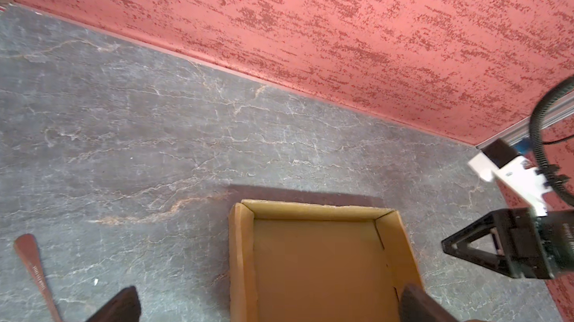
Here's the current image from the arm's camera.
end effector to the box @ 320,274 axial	214 millimeters
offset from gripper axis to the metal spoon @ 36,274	left: 244 millimeters; down: 147 millimeters
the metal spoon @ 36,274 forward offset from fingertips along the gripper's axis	129 millimeters
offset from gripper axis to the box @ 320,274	right: 76 millimeters; down: 250 millimeters
